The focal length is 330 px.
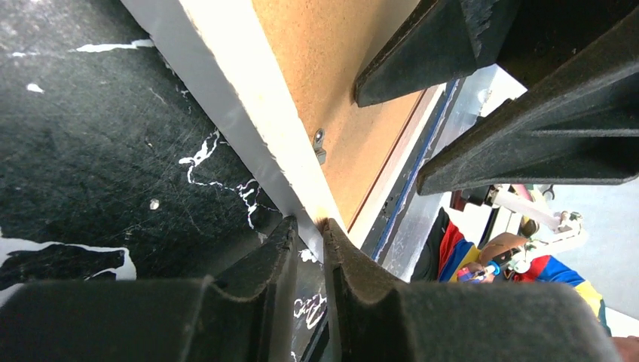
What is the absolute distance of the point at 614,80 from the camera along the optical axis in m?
0.085

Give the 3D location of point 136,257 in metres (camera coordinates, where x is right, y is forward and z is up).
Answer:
(-0.049, 0.090, -0.020)

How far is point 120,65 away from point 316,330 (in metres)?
0.260

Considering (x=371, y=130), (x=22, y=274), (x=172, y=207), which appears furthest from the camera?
(x=371, y=130)

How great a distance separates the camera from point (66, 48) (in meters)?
0.060

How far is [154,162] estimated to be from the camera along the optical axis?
0.085m

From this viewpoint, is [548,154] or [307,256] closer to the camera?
[548,154]

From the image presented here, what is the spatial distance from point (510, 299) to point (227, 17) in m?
0.067

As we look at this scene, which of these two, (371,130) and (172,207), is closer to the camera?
(172,207)

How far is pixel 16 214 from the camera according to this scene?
0.206ft

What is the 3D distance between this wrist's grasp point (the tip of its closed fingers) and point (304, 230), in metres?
0.004

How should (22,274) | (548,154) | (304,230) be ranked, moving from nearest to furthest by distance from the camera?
(22,274)
(548,154)
(304,230)

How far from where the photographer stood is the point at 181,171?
0.306 feet

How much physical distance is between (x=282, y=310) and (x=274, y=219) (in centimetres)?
6.9

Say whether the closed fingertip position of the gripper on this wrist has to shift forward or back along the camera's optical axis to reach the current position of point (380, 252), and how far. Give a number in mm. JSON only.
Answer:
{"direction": "forward", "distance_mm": 220}

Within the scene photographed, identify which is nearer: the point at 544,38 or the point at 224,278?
the point at 224,278

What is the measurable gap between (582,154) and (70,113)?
160 millimetres

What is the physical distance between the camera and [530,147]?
0.369 ft

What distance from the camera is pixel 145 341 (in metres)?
0.030

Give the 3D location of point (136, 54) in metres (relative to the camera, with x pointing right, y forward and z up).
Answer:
(-0.039, 0.071, 0.029)

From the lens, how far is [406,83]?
0.151 meters

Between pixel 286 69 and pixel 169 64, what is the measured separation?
0.039 m

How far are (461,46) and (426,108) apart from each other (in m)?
0.119

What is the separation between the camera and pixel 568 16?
0.128 meters

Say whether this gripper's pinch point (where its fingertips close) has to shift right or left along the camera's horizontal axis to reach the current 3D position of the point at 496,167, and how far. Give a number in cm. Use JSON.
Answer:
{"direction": "right", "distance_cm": 6.8}

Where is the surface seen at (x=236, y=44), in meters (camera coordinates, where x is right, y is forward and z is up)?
(-0.016, 0.069, 0.030)

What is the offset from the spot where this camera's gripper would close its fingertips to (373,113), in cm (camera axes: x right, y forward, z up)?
(3.6, 3.2, 5.7)
